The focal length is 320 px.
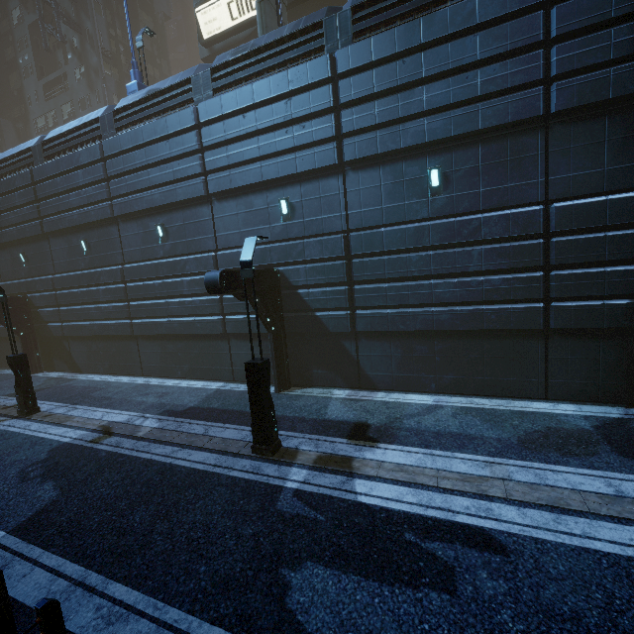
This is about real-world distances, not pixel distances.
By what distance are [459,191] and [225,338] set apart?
10.9 meters

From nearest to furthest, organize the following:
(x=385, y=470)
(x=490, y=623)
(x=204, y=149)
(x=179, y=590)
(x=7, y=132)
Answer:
1. (x=490, y=623)
2. (x=179, y=590)
3. (x=385, y=470)
4. (x=204, y=149)
5. (x=7, y=132)

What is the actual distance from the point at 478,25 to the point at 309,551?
13.6 metres

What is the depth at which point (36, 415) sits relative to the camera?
41.4 feet

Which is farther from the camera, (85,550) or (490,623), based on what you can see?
(85,550)

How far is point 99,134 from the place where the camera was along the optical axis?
52.2ft

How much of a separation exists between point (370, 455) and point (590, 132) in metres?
10.4

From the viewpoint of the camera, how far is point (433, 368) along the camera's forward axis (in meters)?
11.1

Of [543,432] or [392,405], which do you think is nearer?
[543,432]

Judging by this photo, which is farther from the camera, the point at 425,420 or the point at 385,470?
the point at 425,420

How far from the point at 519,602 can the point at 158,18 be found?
62820 mm

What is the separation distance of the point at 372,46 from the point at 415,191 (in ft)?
15.6

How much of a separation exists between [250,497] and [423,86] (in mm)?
12257

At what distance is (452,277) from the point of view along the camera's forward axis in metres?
10.4

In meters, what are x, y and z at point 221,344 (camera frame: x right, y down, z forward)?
(-4.41, 1.26, 14.62)

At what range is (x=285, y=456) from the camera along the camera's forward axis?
8.12 meters

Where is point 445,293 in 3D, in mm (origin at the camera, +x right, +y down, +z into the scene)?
(4208, -764, 10398)

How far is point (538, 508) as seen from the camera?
5758 millimetres

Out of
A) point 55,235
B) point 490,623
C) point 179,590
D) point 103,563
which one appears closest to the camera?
point 490,623

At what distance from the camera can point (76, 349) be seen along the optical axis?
1895cm

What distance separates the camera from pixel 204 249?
14.2m

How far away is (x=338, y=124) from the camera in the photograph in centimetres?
1106

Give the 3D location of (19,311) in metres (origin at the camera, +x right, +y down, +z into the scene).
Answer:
(-18.12, -0.33, 19.30)
